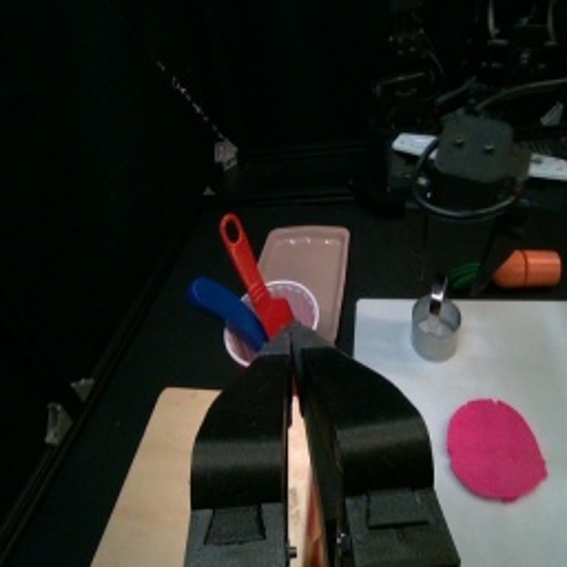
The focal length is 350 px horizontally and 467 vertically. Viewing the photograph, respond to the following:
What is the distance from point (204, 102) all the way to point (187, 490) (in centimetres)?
71.0

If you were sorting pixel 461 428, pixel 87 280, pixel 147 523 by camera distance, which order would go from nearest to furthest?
1. pixel 147 523
2. pixel 461 428
3. pixel 87 280

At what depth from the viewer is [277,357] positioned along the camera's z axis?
111 mm

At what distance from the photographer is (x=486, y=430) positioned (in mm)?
349

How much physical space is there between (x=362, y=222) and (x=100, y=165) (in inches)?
17.22

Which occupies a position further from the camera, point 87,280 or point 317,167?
point 317,167

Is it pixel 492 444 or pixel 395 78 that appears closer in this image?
pixel 492 444

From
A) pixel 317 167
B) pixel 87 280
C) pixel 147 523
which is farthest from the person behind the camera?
pixel 317 167

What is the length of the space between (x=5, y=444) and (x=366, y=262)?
50.9 centimetres

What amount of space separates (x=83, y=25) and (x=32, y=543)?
50.8cm

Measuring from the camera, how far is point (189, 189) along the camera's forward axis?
75.6 centimetres

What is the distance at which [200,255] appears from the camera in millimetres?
673

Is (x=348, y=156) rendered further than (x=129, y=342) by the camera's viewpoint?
Yes

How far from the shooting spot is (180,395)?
0.323m

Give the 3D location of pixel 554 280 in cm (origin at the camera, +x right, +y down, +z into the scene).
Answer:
(34.8, -0.4, 43.8)

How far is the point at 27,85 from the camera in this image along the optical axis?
0.417 meters

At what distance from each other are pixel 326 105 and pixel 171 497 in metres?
0.705

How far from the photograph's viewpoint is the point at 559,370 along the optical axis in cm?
37.8

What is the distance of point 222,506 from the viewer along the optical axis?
70 mm

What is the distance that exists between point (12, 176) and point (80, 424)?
0.822ft

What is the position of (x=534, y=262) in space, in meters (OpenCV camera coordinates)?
(0.319, -0.021, 0.435)

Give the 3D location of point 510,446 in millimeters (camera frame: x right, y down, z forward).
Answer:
(222, 119, 335)

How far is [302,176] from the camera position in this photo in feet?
2.544
